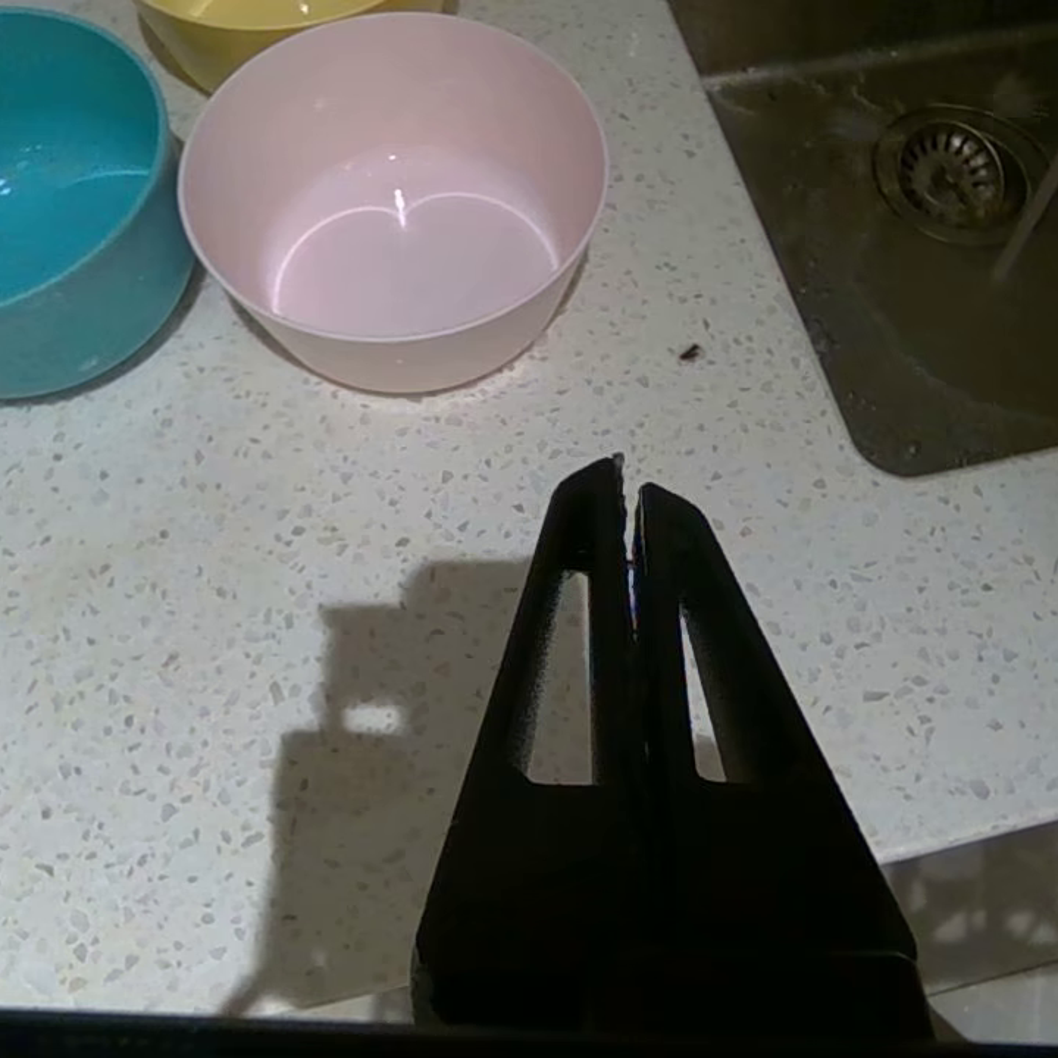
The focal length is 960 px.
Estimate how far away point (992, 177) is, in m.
0.58
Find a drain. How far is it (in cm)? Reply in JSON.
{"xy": [957, 163], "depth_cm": 58.2}
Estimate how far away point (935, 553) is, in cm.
26.6
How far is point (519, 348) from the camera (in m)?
0.28
